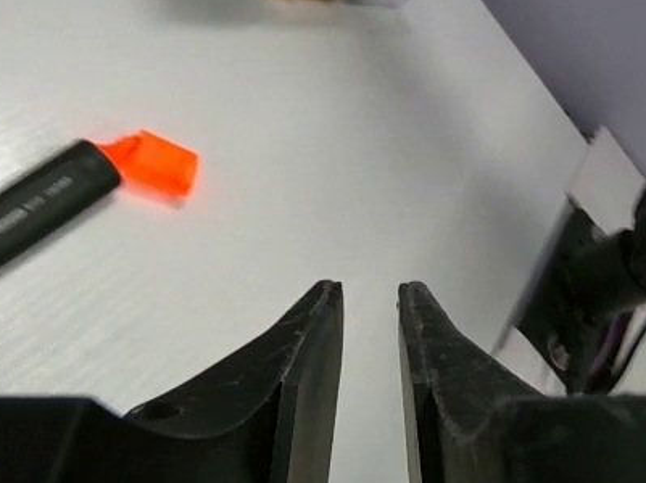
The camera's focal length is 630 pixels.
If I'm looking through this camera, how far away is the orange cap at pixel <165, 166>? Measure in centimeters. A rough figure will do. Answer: Approximately 31 centimeters.
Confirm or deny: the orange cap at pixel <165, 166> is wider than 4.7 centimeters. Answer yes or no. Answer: No.
